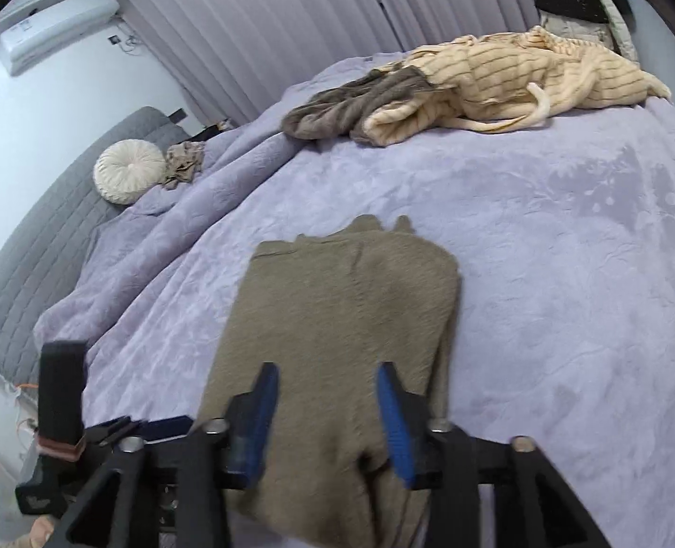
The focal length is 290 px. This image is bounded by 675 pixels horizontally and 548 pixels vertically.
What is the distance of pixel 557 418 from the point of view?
0.408 feet

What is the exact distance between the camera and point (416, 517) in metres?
0.121

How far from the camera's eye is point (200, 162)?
3.575 feet

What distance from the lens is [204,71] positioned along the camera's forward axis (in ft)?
4.930

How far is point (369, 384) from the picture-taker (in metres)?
0.190

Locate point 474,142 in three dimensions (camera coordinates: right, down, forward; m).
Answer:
(0.181, -0.177, 0.325)

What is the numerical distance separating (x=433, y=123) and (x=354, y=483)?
471mm

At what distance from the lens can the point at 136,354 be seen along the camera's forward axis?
395mm

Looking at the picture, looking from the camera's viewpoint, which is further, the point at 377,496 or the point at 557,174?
the point at 557,174

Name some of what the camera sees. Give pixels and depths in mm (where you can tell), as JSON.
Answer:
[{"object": "lavender bedspread", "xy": [569, 239], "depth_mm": 191}, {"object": "round white cushion", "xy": [129, 170], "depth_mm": 1015}, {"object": "grey quilted sofa", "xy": [39, 262]}, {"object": "wall air conditioner", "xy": [57, 29]}, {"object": "cream striped garment", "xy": [513, 93], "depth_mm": 321}]

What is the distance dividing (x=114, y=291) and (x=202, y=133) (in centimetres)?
117.7

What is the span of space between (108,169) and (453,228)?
1388 mm

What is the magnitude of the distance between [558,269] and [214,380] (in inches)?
12.14

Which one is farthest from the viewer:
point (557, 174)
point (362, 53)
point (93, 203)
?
point (362, 53)

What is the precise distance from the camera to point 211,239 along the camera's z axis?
518mm

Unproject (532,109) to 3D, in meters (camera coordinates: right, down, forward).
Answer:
(0.295, -0.256, 0.314)

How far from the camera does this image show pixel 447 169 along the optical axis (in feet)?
0.975

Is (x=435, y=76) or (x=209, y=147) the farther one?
(x=209, y=147)
